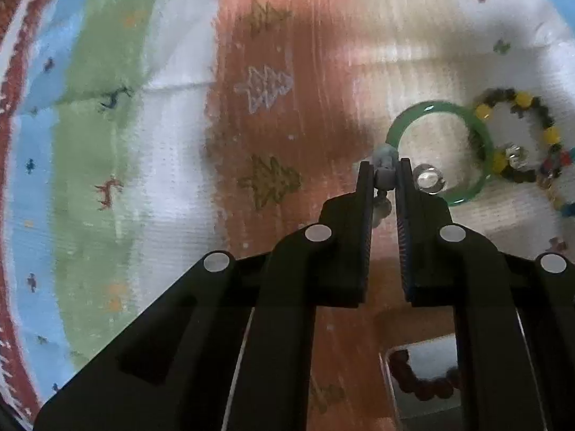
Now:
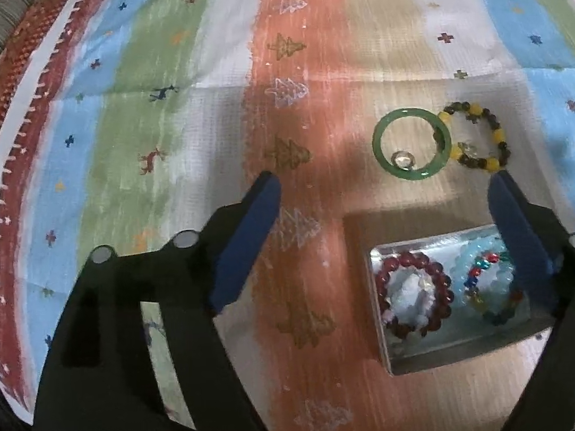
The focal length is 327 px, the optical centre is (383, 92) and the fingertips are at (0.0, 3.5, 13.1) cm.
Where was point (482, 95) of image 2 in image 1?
[531, 77]
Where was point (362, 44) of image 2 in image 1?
[368, 6]
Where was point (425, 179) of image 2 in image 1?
[458, 203]
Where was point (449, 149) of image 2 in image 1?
[491, 159]
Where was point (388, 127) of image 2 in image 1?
[407, 131]
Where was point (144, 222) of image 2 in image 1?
[112, 273]
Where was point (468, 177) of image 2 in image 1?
[514, 197]
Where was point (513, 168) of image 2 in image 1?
[569, 181]
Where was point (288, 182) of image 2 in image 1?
[272, 223]
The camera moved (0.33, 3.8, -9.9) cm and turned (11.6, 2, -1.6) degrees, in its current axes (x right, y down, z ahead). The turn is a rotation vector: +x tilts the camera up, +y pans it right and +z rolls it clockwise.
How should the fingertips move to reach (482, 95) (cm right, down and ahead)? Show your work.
Match in image 1: (531, 77)
Lens distortion: small
Corrected for the turn = (531, 77) rotated by (-11.6, -2, 1.6) degrees = (519, 147)
Disparity in y = 147 - 95 = 52 px
Pixels from centre = 147 - 92 = 55 px
Depth = (focal length × move down - pixels from centre × move ahead) / disparity = (327 × 3.8 - 55 × (-9.9)) / 52 = (1242.6 - (-544.5)) / 52 = 1787.1 / 52 = 34.4 cm
Right of the camera ≈ 10.8 cm
Down from the camera ≈ 0.3 cm
From the fingertips = (right, down, depth) - fingertips = (10.8, 0.3, 34.4) - (0.0, 3.5, 13.1) = (10.8, -3.2, 21.3) cm
If I closed now, would that point be between the fingertips? no
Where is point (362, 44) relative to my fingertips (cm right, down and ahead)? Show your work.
Match in image 1: (368, 6)
Lens distortion: small
Corrected for the turn = (368, 6) rotated by (-11.6, -2, 1.6) degrees = (359, 73)
Disparity in y = 73 - 44 = 29 px
Pixels from centre = 73 - 92 = -19 px
Depth = (focal length × move down - pixels from centre × move ahead) / disparity = (327 × 3.8 - (-19) × (-9.9)) / 29 = (1242.6 - 188.1) / 29 = 1054.5 / 29 = 36.4 cm
Right of the camera = (x - centre x) × depth / focal length = (362 - 383) × 36.4 / 327 = -2.3 cm
Down from the camera = (y - centre y) × depth / focal length = (44 - 92) × 36.4 / 327 = -5.3 cm
From the fingertips = (right, down, depth) - fingertips = (-2.3, -5.3, 36.4) - (0.0, 3.5, 13.1) = (-2.3, -8.8, 23.3) cm
If I closed now, would that point be between the fingertips? no
